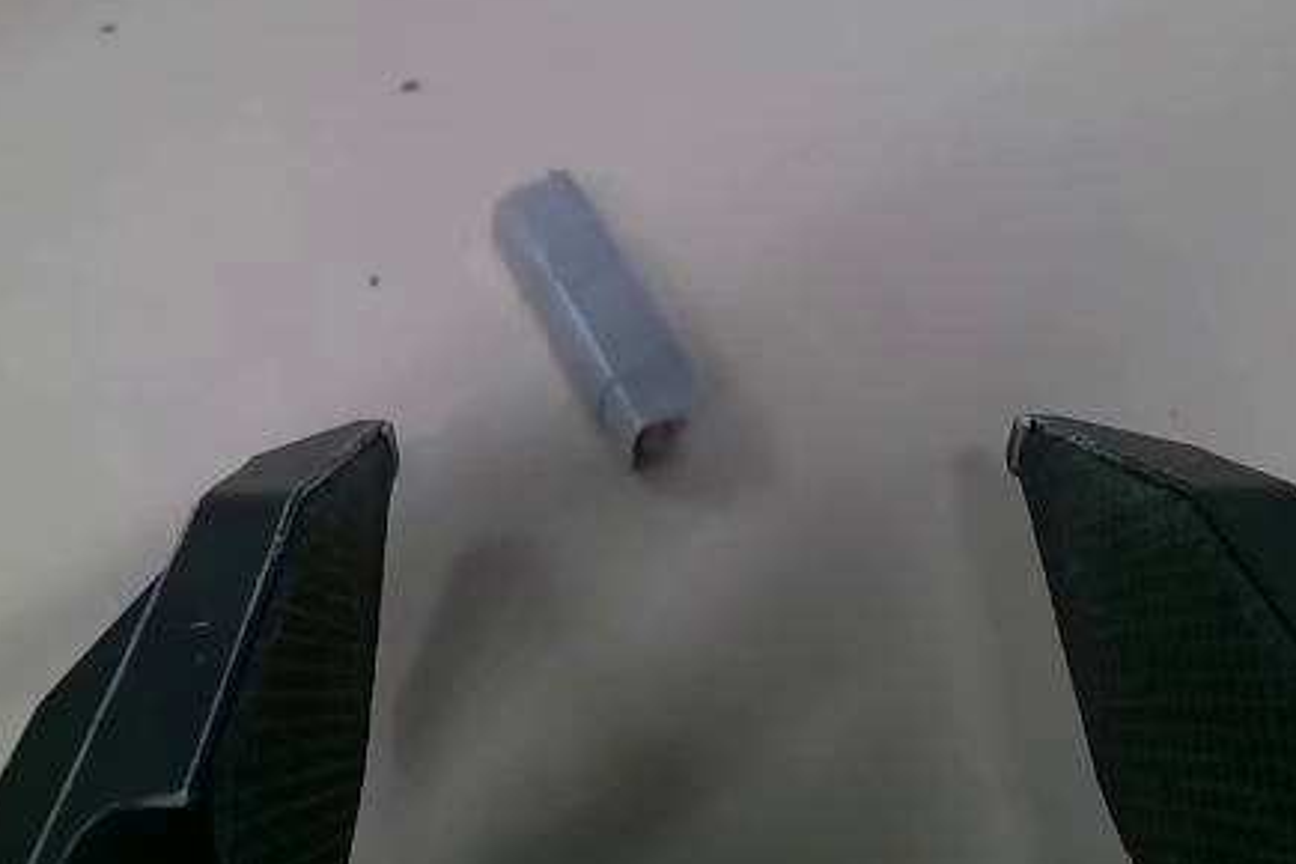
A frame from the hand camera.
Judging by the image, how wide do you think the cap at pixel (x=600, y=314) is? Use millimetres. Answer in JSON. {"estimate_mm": 12}
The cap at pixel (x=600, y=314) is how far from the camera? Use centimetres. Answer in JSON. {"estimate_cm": 12.3}
